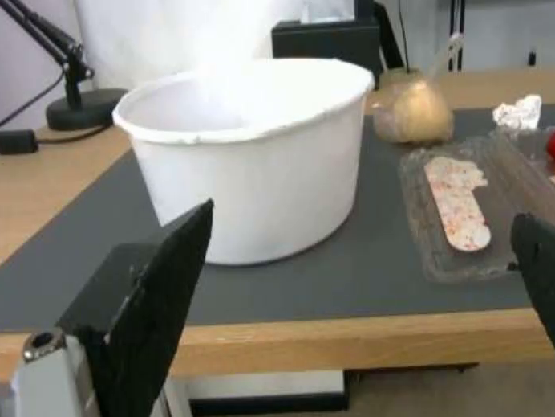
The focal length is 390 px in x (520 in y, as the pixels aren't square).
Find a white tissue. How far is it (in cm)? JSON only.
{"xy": [522, 114], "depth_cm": 50.2}
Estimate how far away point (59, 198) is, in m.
0.396
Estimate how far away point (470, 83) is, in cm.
75.1
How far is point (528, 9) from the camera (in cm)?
303.0
